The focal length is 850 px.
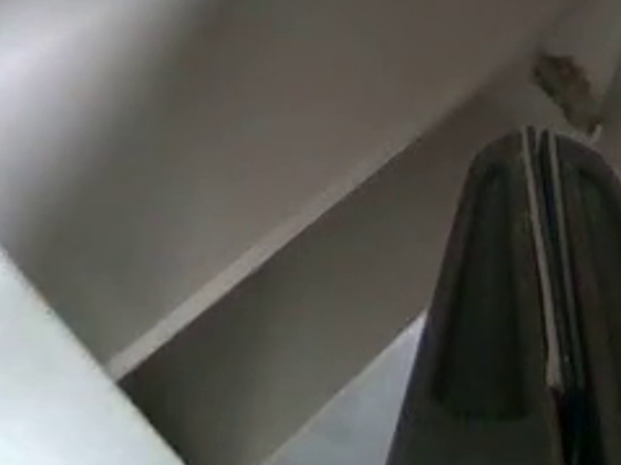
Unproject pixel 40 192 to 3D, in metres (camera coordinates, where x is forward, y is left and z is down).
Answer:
(0.408, 0.118, -0.019)

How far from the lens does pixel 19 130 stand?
1.394ft

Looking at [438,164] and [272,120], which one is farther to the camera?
[438,164]

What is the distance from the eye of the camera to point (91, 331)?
374 millimetres

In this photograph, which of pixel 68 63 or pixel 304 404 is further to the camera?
pixel 304 404

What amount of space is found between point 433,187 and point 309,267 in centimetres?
13.2

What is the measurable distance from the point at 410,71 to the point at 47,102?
0.174m

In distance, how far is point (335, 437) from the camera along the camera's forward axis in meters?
0.741

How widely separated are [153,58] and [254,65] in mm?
50

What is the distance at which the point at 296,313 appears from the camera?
693mm

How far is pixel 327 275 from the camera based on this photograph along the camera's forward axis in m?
0.707

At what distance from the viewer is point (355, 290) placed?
70.4 centimetres

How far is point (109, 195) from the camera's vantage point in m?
0.405

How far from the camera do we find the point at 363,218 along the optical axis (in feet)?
2.394

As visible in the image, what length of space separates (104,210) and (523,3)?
0.238 meters

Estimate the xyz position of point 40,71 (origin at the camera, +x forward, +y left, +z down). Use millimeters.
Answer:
(442, 128, -80)

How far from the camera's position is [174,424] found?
649mm

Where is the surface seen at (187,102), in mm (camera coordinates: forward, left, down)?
(428, 57, -64)

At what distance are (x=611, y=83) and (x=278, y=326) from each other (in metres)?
0.319
